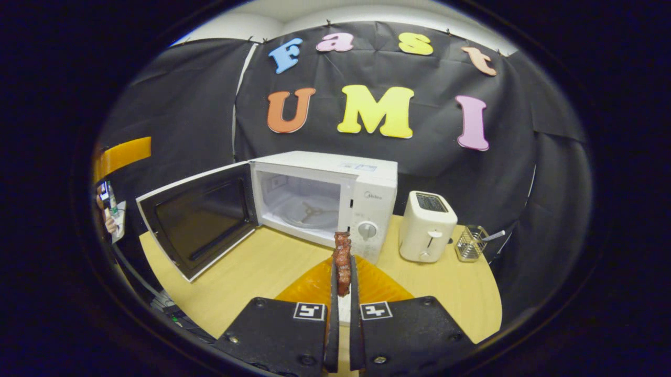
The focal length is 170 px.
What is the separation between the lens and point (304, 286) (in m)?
0.088

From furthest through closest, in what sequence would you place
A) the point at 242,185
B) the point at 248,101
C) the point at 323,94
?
the point at 248,101 > the point at 323,94 > the point at 242,185

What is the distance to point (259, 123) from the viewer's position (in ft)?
2.801

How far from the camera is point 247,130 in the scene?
0.882 m

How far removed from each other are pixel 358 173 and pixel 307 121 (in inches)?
23.47

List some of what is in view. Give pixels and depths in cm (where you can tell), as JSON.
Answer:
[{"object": "microwave", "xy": [335, 196]}, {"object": "glass turntable", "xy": [309, 212]}, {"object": "wooden table", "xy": [262, 272], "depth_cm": 33.2}, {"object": "food", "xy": [342, 262], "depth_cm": 11.8}, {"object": "white toaster", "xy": [427, 225], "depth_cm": 35.6}]

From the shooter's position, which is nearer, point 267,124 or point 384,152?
point 384,152

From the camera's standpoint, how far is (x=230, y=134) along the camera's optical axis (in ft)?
2.935

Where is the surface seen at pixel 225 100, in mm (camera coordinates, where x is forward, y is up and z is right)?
(755, 689, -745)

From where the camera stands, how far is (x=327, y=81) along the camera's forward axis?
0.686 m

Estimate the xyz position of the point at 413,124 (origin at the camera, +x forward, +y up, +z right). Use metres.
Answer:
(0.632, 0.341, 0.338)

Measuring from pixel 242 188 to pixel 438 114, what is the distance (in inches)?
32.83

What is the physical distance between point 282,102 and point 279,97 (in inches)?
1.71

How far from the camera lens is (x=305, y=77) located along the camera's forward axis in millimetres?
695

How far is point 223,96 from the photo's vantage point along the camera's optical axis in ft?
2.395

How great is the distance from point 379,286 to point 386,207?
244mm

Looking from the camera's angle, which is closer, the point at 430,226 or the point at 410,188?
the point at 430,226

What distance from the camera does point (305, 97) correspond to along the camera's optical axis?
2.406 feet
